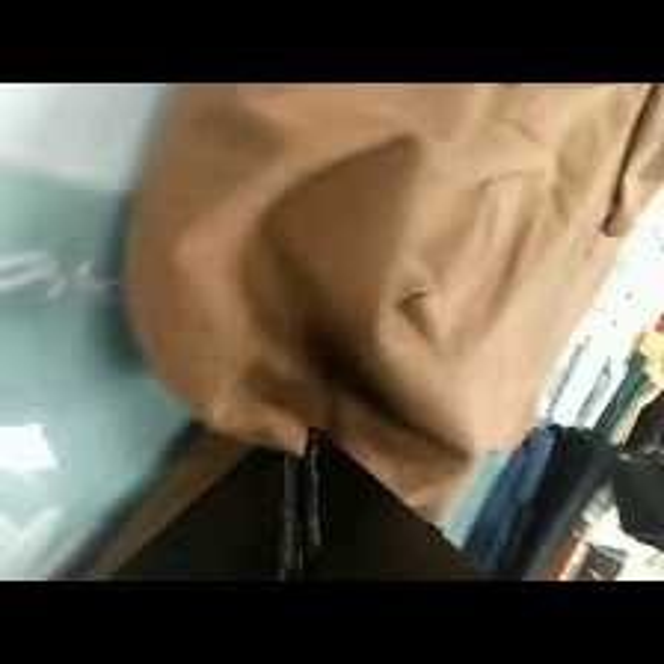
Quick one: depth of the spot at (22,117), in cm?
12.6 cm
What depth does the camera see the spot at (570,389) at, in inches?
35.0 in
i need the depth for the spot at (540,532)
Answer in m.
0.766 m
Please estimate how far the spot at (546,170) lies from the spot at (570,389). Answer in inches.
24.0 in
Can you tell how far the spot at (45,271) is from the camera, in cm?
14.6 cm
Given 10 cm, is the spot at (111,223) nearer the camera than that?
No
